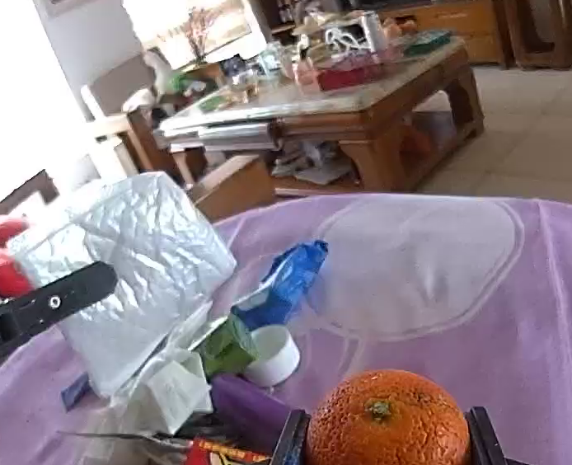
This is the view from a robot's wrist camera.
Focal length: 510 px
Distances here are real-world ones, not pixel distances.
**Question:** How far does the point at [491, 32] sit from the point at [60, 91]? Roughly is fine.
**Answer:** 114 in

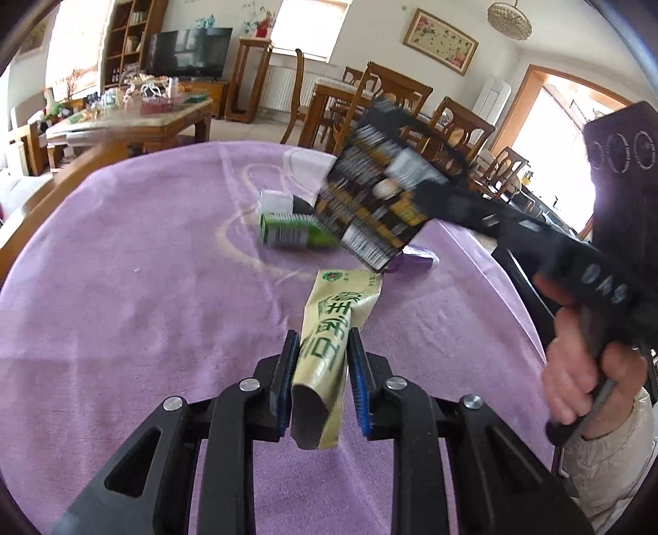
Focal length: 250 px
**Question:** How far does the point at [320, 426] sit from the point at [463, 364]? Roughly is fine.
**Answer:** 5 in

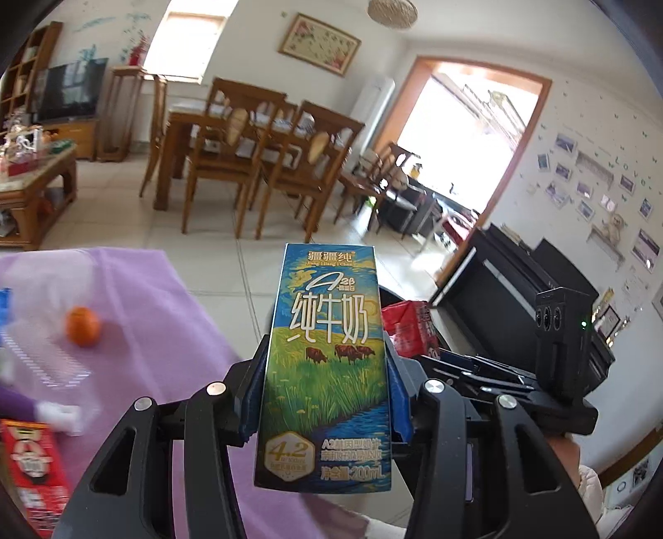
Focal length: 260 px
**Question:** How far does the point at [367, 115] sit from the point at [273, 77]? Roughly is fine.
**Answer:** 54 in

